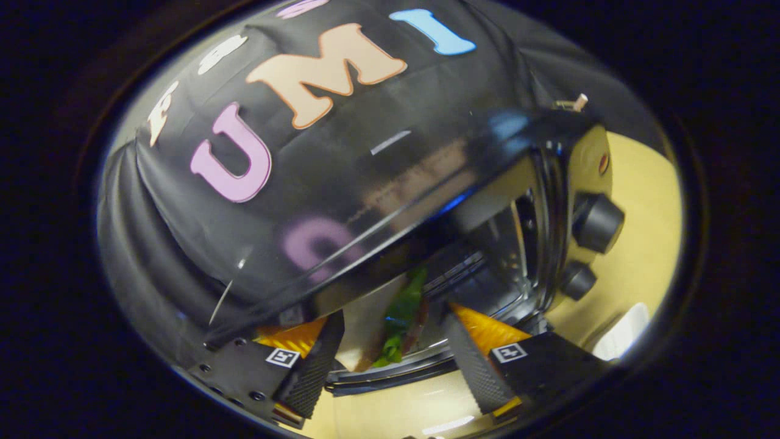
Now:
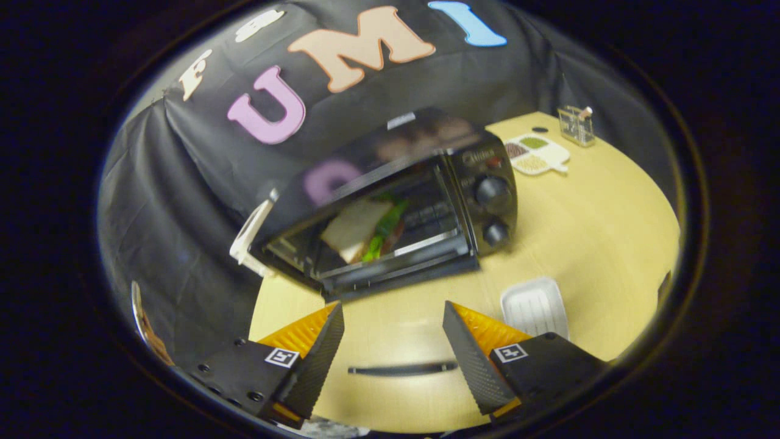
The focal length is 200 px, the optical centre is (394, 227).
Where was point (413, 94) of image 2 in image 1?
[391, 120]
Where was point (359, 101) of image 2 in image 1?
[331, 137]
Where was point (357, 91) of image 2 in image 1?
[327, 124]
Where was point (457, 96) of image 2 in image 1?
[440, 116]
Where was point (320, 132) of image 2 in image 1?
[291, 181]
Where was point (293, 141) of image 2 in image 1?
[263, 197]
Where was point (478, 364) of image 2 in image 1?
on the gripper
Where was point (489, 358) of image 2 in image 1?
on the gripper
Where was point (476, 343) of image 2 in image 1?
on the gripper
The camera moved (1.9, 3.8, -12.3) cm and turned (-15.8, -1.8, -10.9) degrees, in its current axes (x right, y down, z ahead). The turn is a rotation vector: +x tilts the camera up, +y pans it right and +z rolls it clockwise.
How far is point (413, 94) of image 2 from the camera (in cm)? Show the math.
Same point in image 1: (391, 120)
Lens distortion: too large to triangulate
Depth ≈ 46.7 cm
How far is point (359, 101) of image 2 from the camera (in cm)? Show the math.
Same point in image 1: (331, 137)
Lens distortion: too large to triangulate
Depth ≈ 47.7 cm
